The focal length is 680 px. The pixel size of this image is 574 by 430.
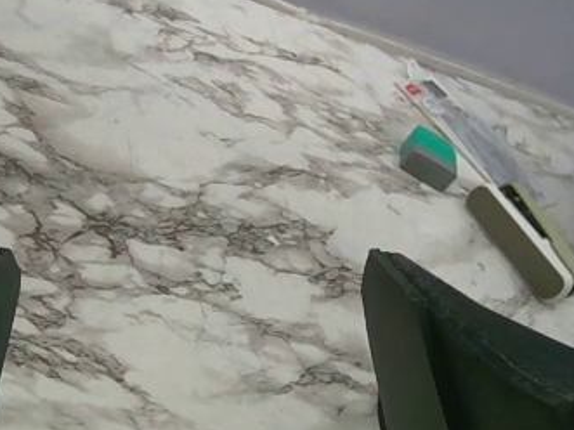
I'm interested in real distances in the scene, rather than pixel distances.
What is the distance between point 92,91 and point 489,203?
321mm

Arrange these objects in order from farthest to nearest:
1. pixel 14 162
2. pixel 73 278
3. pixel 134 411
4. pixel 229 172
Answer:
pixel 229 172 → pixel 14 162 → pixel 73 278 → pixel 134 411

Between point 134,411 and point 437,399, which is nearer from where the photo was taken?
point 437,399

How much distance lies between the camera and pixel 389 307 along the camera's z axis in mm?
133

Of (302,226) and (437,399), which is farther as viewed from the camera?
(302,226)

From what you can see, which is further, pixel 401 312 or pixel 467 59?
pixel 467 59

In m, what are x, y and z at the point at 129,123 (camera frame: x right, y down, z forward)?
(-0.102, -0.059, 0.431)

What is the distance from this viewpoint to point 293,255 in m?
0.428

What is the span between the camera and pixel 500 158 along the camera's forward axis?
66.5cm

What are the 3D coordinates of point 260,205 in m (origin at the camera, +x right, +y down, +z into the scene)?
(-0.018, -0.006, 0.444)

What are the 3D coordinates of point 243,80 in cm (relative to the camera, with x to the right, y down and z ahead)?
(-3.5, -10.7, 53.6)

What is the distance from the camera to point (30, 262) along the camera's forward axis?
0.325 m

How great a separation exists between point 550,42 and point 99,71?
0.573 meters

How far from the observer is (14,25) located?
43.8cm

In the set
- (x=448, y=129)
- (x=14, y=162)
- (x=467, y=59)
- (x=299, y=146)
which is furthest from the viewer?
(x=467, y=59)

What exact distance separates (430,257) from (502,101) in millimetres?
348

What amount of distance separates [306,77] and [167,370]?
336mm

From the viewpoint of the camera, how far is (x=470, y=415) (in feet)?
0.306

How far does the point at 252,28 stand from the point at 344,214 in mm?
216

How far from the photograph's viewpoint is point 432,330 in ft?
0.355

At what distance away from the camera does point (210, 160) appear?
0.448 m

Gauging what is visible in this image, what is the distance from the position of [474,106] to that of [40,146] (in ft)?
1.630

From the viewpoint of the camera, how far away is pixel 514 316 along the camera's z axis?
0.507m
